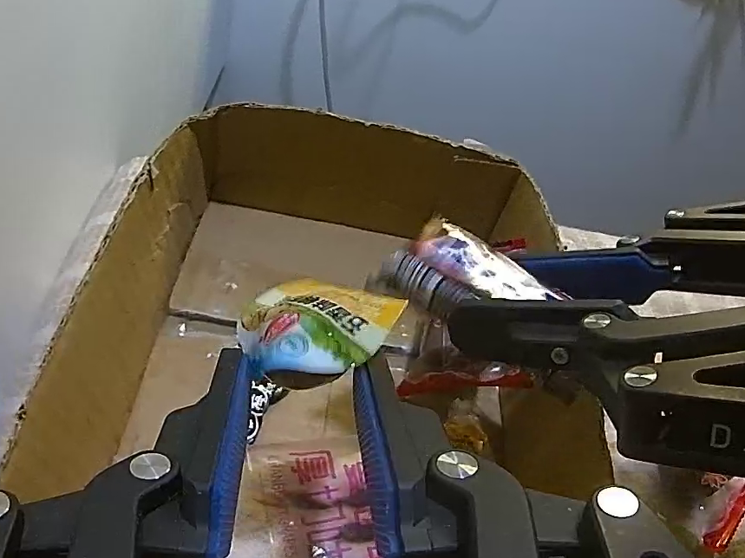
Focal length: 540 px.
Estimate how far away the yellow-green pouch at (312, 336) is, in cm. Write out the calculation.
Real size: about 3.2 cm
Edge pixels: (239, 321), (378, 350)
Size in pixels = sqrt((378 - 239)^2 + (350 - 321)^2) = 142 px
Depth = focal length * real size / size in pixels = 540 * 3.2 / 142 = 12.2 cm
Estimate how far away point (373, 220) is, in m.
0.282
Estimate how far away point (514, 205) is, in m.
0.247
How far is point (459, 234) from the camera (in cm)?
16.5
